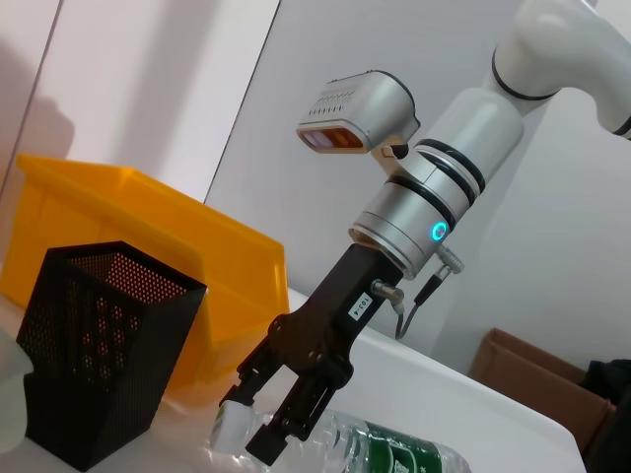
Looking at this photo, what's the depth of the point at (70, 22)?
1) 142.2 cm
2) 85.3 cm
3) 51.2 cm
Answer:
3
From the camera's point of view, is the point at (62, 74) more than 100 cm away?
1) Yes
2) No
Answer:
2
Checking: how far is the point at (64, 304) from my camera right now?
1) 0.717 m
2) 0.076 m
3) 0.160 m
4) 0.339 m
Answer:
4
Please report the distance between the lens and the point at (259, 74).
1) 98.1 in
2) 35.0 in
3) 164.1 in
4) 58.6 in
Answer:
2
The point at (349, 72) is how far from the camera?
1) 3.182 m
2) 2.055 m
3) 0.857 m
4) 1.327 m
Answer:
3
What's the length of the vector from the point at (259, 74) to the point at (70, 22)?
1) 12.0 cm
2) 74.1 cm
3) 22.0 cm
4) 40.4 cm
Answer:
4
